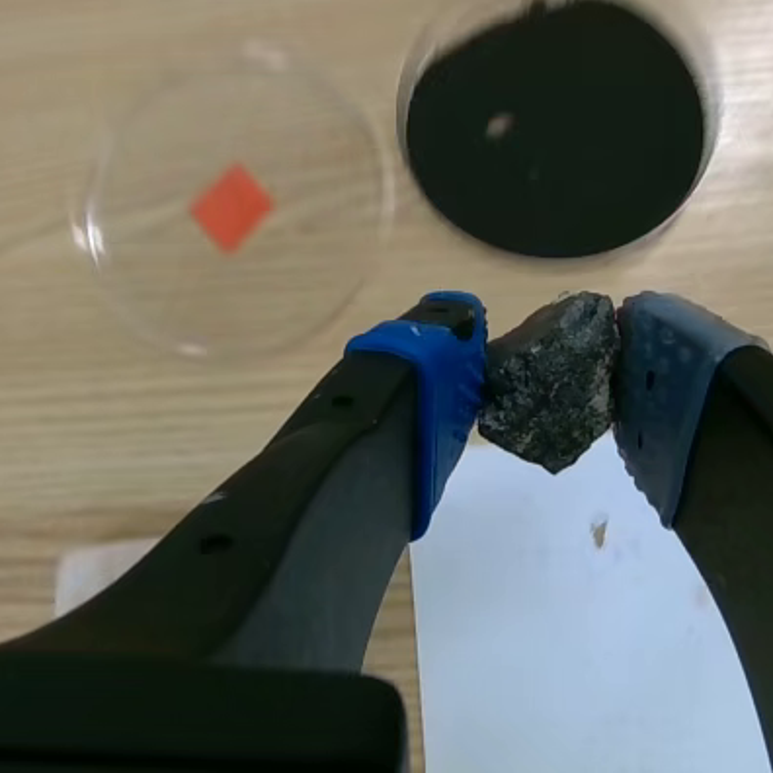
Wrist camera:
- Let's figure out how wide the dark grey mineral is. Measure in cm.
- 2.3cm
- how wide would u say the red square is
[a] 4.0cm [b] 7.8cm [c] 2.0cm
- [c] 2.0cm
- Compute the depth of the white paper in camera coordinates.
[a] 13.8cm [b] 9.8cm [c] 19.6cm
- [c] 19.6cm
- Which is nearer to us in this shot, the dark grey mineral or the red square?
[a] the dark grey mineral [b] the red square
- [a] the dark grey mineral
